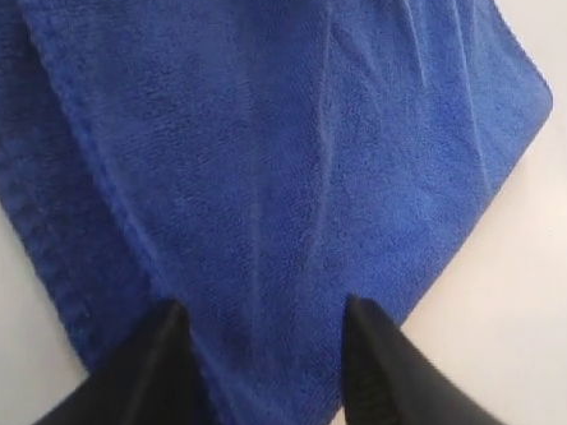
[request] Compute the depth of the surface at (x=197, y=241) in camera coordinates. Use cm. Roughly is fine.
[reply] 15
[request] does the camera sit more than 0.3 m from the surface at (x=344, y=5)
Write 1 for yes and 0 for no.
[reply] 0
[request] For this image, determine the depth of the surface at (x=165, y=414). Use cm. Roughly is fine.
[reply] 10
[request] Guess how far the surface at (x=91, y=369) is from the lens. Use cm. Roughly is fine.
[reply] 13
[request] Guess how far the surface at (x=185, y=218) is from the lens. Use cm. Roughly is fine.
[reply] 15
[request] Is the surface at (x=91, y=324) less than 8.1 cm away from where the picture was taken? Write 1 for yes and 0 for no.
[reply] 0
